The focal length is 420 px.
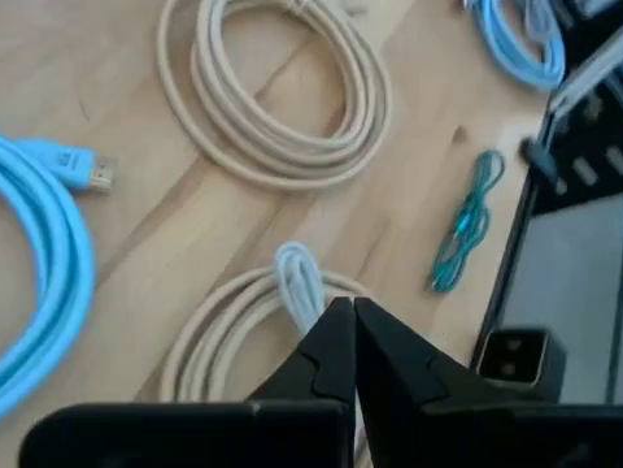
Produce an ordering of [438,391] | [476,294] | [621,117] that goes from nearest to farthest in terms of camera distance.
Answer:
[438,391] < [476,294] < [621,117]

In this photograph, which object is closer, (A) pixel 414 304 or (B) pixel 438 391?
(B) pixel 438 391

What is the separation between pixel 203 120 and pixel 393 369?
0.21 m

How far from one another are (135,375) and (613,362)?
96.83 inches

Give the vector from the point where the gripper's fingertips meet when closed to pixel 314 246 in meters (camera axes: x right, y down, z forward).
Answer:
(-0.008, -0.013, 0.148)

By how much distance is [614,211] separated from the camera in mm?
2438

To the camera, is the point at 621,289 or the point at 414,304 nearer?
the point at 414,304

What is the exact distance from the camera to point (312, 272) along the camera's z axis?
0.21 m

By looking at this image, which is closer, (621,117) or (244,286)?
(244,286)

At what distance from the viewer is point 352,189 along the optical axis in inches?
11.23

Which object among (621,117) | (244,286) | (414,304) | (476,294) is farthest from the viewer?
(621,117)

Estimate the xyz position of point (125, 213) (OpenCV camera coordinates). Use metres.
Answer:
(-0.091, -0.010, 0.205)

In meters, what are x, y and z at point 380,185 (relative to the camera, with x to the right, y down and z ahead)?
(0.049, -0.035, 0.300)

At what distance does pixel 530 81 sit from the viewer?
0.42 meters

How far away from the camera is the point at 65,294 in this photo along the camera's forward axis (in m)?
0.17

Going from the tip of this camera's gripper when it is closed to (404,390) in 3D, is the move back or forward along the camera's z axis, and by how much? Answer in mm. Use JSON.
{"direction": "back", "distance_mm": 46}

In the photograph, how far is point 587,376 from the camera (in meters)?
1.89

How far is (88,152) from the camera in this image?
192 millimetres

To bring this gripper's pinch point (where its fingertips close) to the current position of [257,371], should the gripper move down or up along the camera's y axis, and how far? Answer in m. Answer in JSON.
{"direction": "down", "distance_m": 0.051}

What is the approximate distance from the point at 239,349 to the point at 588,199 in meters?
0.64

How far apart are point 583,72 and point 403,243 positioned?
339mm

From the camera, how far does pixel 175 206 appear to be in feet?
0.72

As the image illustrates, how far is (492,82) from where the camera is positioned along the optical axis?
0.41 metres

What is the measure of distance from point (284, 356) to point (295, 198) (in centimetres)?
9.4

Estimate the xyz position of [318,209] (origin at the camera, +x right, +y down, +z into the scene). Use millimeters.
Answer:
(4, -15, 266)

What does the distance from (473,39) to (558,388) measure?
1.075 feet

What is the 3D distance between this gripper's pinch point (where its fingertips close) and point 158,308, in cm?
12.6
